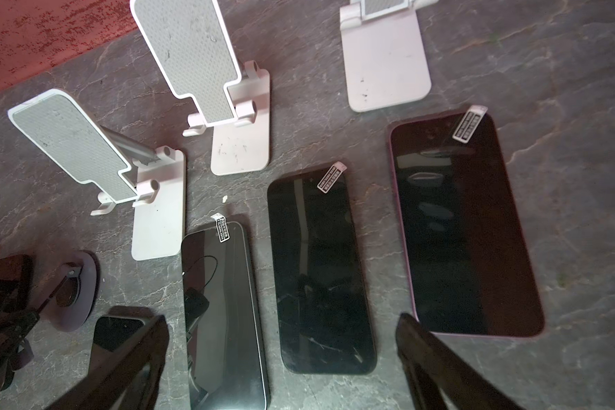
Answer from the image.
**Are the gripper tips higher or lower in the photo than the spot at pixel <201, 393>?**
Higher.

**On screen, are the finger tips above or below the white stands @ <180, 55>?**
Below.

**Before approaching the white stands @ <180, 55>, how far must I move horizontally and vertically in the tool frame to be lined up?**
73 mm to the left, 97 mm up.

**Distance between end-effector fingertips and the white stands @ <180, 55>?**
190 mm.

